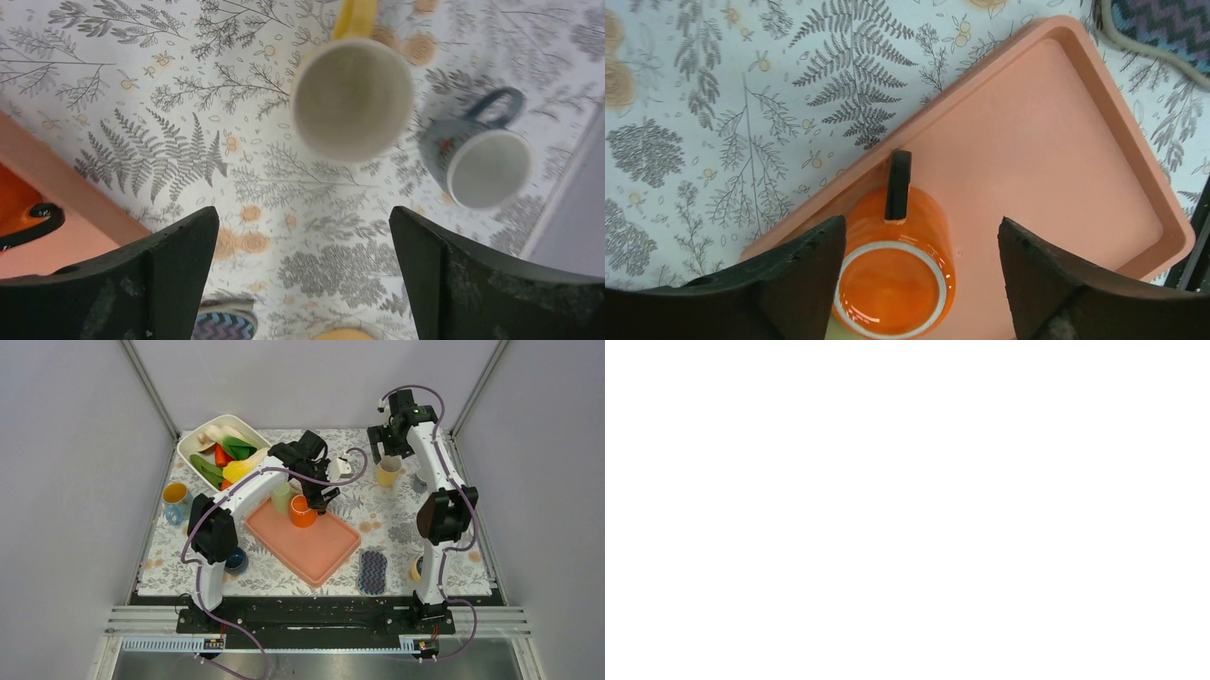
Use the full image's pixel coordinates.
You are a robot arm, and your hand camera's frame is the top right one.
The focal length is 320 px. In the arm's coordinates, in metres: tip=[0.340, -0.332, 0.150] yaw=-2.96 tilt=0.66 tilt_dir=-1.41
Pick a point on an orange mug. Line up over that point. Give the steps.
Orange mug: at (896, 270)
Spot straight below the gripper: (919, 175)
Gap right in the image ≈ -0.014 m
Gap up in the image ≈ -0.043 m
Image right, in the arm's axes = (cos(yaw), sin(yaw)) = (cos(-2.96), sin(-2.96)) = (-0.984, -0.181)
Image up, in the arm's axes = (-sin(yaw), cos(yaw)) = (0.181, -0.984)
Move = gap right × image right + gap up × image up = -0.014 × (-0.984, -0.181) + (-0.043) × (0.181, -0.984) = (0.006, 0.045) m
Target = tip + move = (0.340, -0.332) + (0.006, 0.045) = (0.346, -0.287) m
Length of the move = √(0.006² + 0.045²) = 0.045 m
Lined up to begin with (within 0.02 m)? 0.045 ≥ 0.02, so no
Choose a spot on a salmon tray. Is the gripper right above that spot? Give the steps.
Salmon tray: at (1055, 150)
Spot straight below the gripper: (919, 175)
Gap right in the image ≈ 0.112 m
Gap up in the image ≈ 0.021 m
Image right, in the arm's axes = (cos(yaw), sin(yaw)) = (cos(-2.96), sin(-2.96)) = (-0.984, -0.181)
Image up, in the arm's axes = (-sin(yaw), cos(yaw)) = (0.181, -0.984)
Move = gap right × image right + gap up × image up = 0.112 × (-0.984, -0.181) + 0.021 × (0.181, -0.984) = (-0.106, -0.041) m
Target = tip + move = (0.340, -0.332) + (-0.106, -0.041) = (0.234, -0.373) m
Length of the move = √((-0.106)² + (-0.041)²) = 0.114 m
Lined up (within 0.02 m)? 0.114 ≥ 0.02, so no
